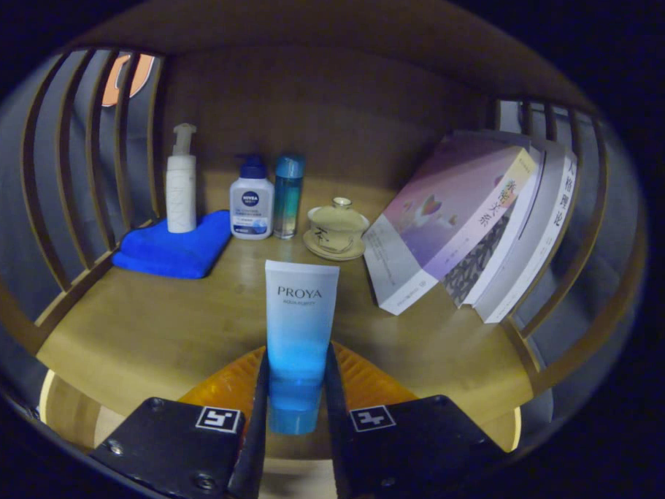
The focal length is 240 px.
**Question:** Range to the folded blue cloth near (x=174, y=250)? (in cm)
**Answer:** 22.8 cm

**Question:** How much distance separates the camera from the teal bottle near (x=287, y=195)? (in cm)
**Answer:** 31.3 cm

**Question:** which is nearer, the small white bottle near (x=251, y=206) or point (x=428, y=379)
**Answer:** Point (x=428, y=379)

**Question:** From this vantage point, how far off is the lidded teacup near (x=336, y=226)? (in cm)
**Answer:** 28.2 cm

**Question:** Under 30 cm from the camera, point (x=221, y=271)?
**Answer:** Yep

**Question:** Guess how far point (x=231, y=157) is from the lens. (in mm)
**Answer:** 297 mm

